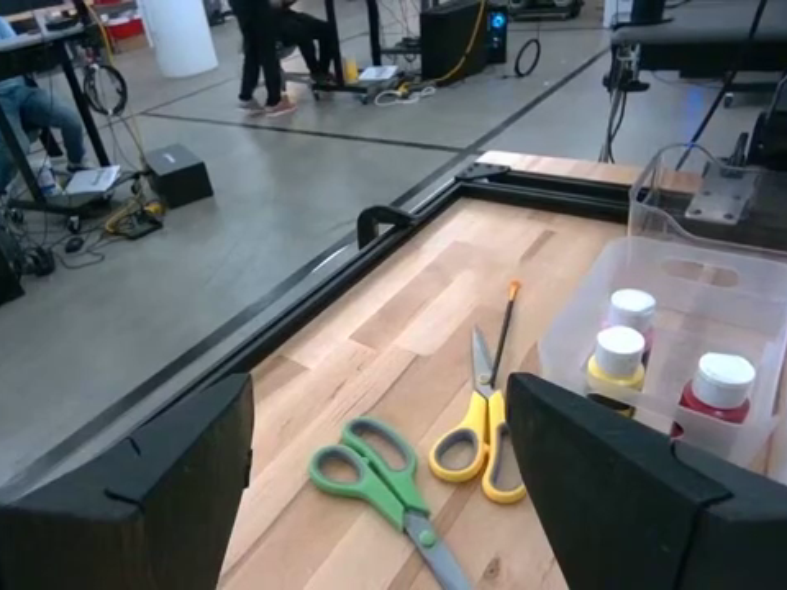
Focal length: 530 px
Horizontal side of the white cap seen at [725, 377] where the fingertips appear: left
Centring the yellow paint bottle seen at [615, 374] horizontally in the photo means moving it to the left.
